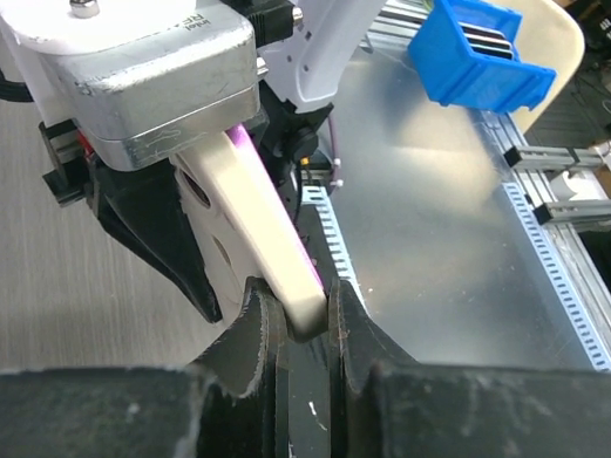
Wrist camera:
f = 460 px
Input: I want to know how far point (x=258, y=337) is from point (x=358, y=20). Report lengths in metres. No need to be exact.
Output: 0.32 meters
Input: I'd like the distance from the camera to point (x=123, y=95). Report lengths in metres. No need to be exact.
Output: 0.09 meters
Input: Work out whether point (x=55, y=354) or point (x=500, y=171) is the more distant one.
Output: point (x=500, y=171)
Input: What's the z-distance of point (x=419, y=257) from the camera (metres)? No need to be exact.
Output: 0.60 meters
